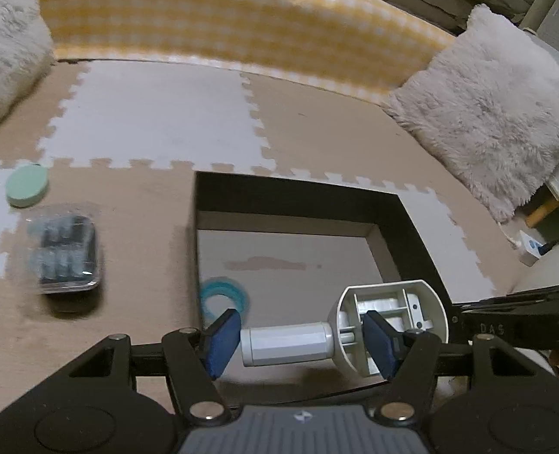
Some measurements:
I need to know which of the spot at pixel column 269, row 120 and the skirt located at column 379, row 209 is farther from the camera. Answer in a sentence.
I can't spot any skirt.
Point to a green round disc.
column 27, row 185
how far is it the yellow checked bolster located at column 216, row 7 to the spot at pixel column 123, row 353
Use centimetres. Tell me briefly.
Estimated: 53.2 centimeters.
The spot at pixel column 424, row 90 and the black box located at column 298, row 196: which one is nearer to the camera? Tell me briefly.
Closer: the black box located at column 298, row 196
